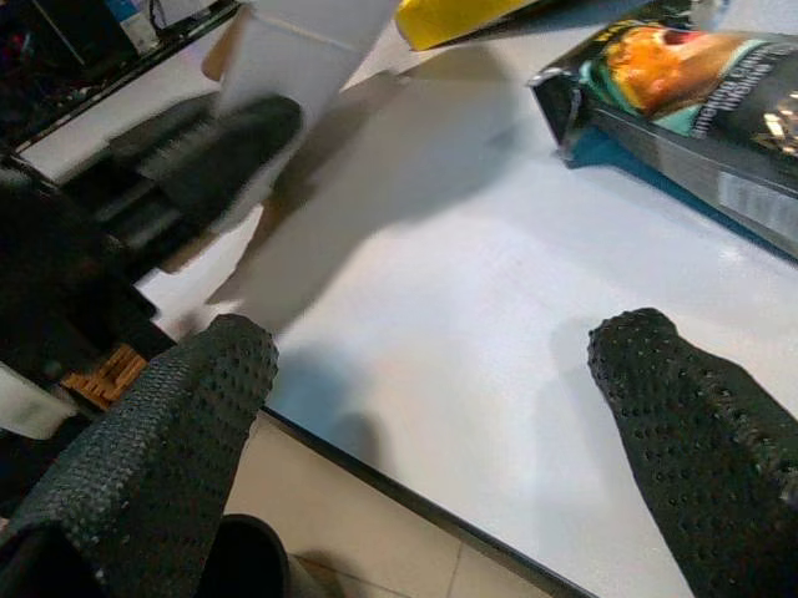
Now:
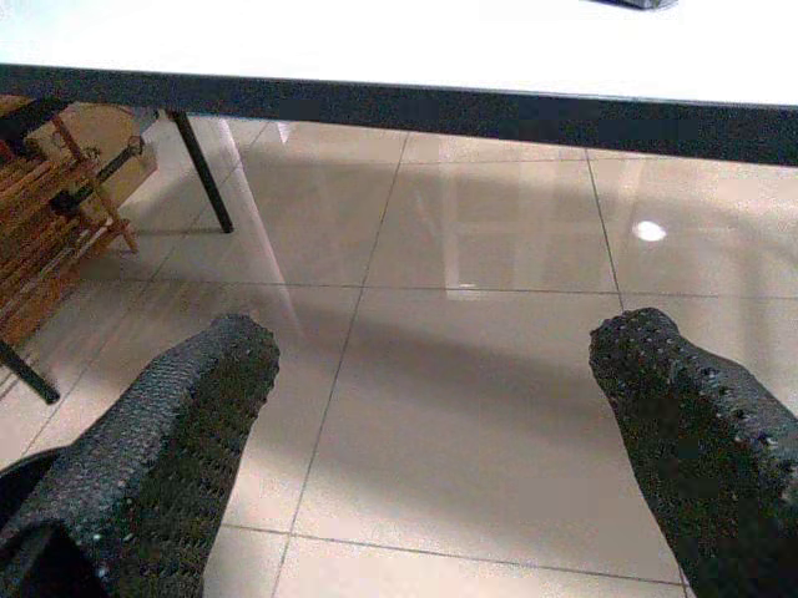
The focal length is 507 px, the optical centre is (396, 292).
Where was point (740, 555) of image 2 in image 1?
on the gripper
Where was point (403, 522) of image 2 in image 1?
out of view
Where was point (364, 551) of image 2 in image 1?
out of view
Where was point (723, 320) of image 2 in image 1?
out of view
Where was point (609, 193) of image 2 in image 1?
out of view
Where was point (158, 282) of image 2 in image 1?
hidden
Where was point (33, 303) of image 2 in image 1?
hidden
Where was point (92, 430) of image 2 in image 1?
on the gripper
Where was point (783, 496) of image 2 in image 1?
on the gripper
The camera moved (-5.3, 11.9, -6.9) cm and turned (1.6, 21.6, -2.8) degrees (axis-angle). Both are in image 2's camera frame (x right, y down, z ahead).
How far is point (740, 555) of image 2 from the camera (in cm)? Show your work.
Match in image 1: it moves with the camera, so can't triangulate
Depth ≈ 6.3 cm
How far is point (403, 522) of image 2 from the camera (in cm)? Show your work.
Match in image 1: out of view, so can't triangulate
Depth ≈ 74.0 cm
